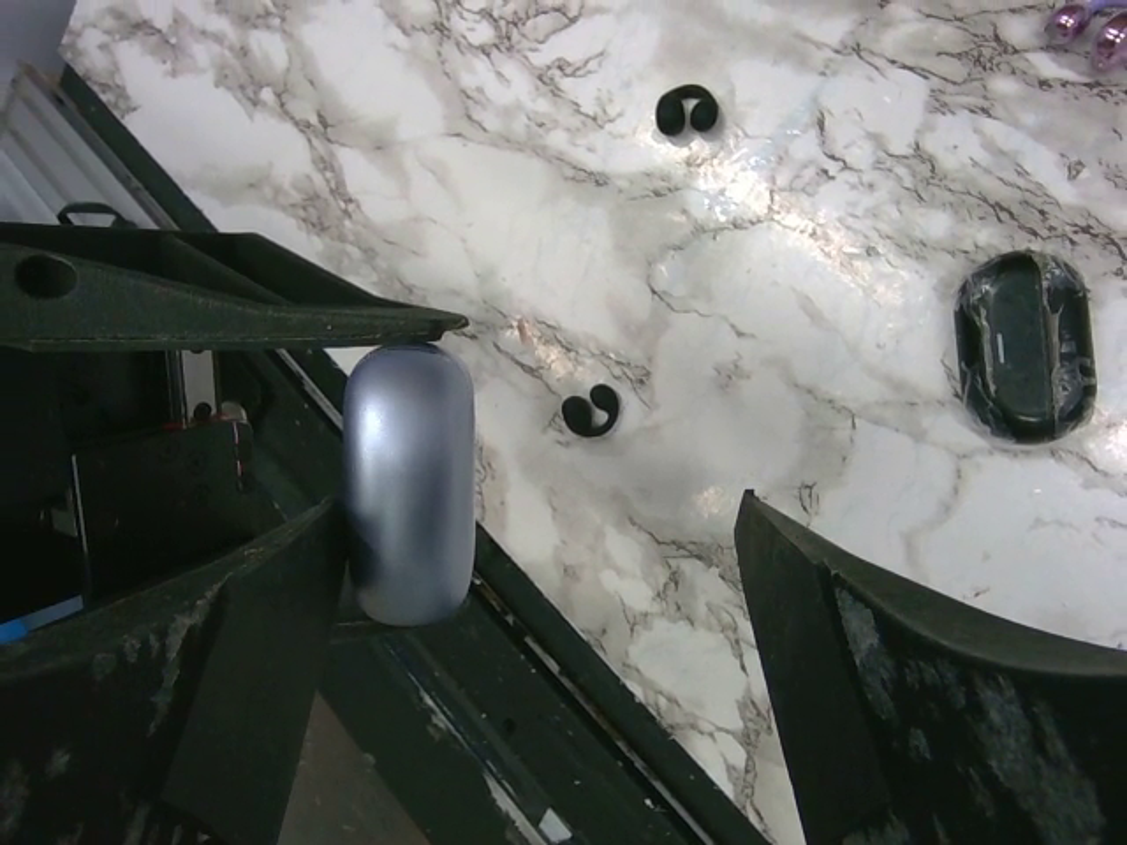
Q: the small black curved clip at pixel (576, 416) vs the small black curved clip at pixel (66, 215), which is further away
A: I'd go with the small black curved clip at pixel (66, 215).
